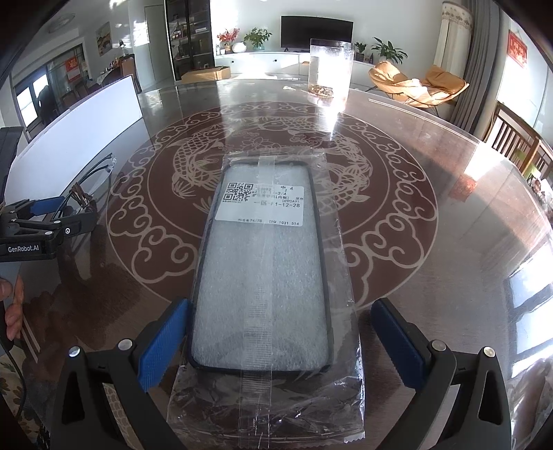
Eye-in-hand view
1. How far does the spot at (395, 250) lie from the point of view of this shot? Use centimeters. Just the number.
14.4
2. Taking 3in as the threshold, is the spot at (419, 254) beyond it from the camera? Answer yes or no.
yes
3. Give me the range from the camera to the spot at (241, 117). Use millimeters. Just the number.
276
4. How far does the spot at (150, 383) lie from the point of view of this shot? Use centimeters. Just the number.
6.3
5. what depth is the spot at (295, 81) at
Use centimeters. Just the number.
38.6
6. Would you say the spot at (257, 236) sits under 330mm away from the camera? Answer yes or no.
yes
